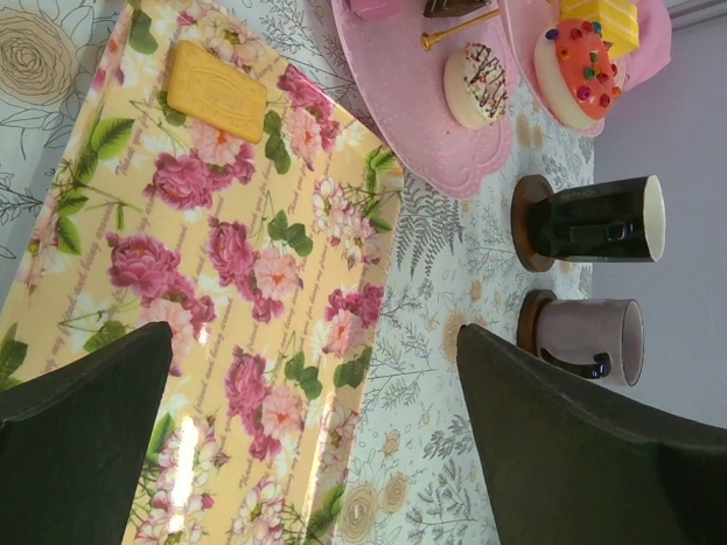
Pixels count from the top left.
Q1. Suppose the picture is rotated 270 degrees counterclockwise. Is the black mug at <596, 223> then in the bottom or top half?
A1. bottom

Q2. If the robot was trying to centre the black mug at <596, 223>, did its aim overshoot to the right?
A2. no

